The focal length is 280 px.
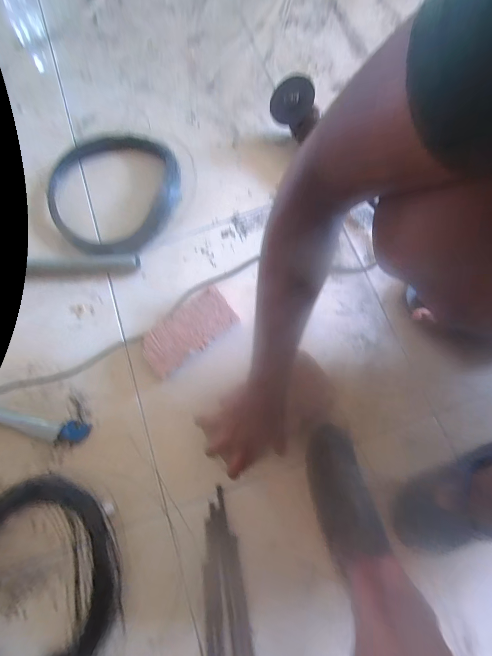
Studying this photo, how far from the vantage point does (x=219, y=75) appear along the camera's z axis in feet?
2.166

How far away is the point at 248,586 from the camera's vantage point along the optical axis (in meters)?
0.444

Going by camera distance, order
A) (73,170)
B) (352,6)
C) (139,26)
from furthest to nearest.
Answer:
(352,6)
(139,26)
(73,170)

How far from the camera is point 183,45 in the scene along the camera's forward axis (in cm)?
66.2

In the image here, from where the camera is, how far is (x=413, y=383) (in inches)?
20.15

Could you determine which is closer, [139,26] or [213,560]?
[213,560]

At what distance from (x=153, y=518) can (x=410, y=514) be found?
1.380ft

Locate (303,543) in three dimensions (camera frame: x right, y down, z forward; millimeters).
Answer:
(95, 355, 453)

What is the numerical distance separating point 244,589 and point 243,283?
1.712 feet

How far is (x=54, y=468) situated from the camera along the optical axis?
1.593ft

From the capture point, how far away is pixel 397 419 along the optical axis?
489 mm

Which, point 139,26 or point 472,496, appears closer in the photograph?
point 472,496

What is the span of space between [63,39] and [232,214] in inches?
22.64

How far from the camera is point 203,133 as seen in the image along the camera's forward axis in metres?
0.621

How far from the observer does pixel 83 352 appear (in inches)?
21.11

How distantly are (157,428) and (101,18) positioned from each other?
946 millimetres

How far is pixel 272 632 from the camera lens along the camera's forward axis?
0.428 m

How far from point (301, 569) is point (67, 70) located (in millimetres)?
1129

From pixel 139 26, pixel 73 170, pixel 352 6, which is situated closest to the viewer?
pixel 73 170

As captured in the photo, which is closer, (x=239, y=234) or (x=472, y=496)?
(x=472, y=496)

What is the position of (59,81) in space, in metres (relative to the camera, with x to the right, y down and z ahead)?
(-0.436, -0.578, 0.646)

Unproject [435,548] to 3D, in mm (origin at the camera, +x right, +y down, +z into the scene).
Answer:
(293, 340, 425)

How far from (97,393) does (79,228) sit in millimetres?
345
